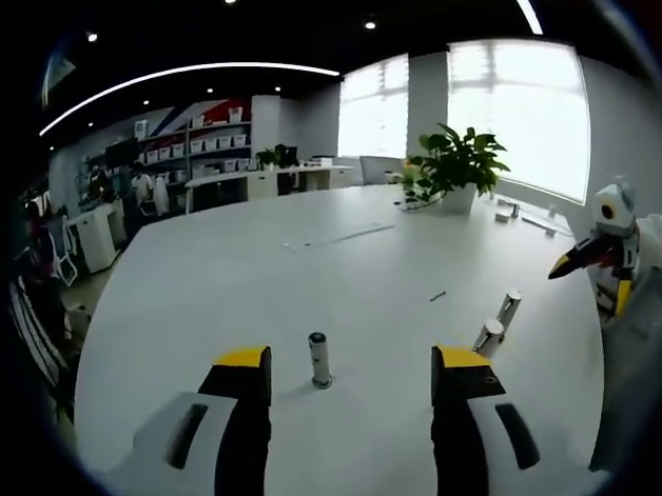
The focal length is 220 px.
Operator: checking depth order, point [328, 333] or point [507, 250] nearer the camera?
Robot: point [328, 333]
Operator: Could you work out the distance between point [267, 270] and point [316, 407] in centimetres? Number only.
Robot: 26.2
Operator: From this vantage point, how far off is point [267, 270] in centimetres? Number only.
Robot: 37.9
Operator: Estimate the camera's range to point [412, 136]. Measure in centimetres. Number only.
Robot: 259.0
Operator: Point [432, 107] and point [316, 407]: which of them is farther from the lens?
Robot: point [432, 107]
